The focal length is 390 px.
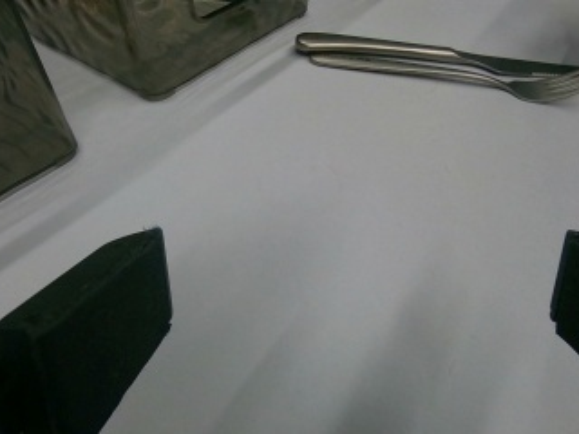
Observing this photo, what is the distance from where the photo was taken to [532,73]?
0.255m

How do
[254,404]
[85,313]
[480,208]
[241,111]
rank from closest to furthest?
1. [85,313]
2. [254,404]
3. [480,208]
4. [241,111]

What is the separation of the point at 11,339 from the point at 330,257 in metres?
0.122

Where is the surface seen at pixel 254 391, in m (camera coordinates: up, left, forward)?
(-0.058, 0.011, 0.131)

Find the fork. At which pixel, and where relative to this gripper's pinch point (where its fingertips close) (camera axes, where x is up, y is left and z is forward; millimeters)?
(485, 78), offset (100, -110, 137)

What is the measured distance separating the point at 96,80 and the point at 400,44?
0.622ft

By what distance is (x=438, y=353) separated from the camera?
14.1 centimetres

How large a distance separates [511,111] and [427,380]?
0.599ft

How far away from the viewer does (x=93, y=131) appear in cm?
20.4

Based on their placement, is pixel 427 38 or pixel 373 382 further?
pixel 427 38

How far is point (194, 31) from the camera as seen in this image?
0.695 ft

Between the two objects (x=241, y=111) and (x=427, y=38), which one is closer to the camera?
(x=241, y=111)

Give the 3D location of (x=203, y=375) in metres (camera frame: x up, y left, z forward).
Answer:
(-0.053, 0.028, 0.134)

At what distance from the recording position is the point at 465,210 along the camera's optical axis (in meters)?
0.183

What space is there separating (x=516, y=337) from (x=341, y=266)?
7.4 centimetres

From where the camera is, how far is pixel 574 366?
5.46 inches

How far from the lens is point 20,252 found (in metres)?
0.160

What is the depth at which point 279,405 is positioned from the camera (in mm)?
129
